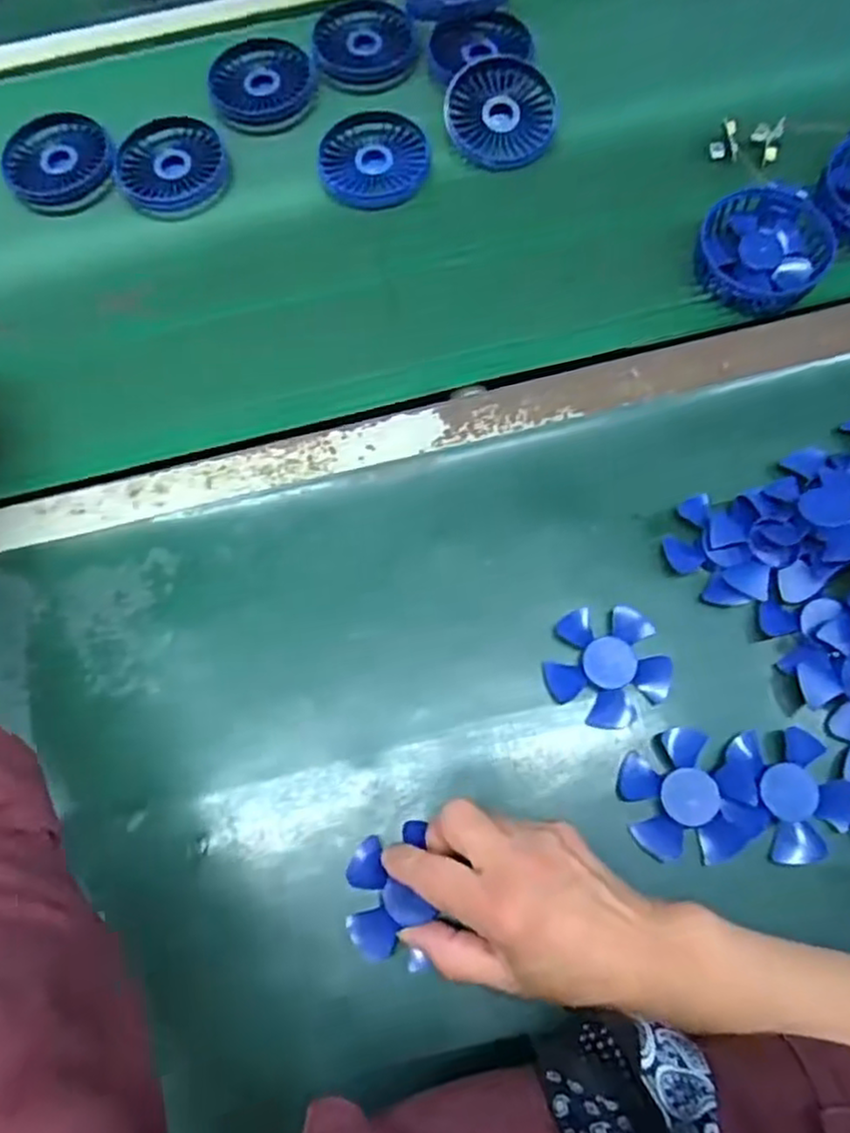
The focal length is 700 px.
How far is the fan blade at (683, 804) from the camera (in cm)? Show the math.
Edges: (616, 794), (758, 794)
Actual size: about 8.0 cm
Size in the image = 758 - 616 = 142 px
Distance from the camera = focal length * actual size / size in the image = 700 * 8.0 / 142 = 39.4 cm
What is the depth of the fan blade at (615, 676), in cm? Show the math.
Edges: (542, 667), (673, 667)
Actual size: about 7.8 cm
Size in the image = 673 - 542 = 131 px
Distance from the camera = focal length * actual size / size in the image = 700 * 7.8 / 131 = 41.7 cm
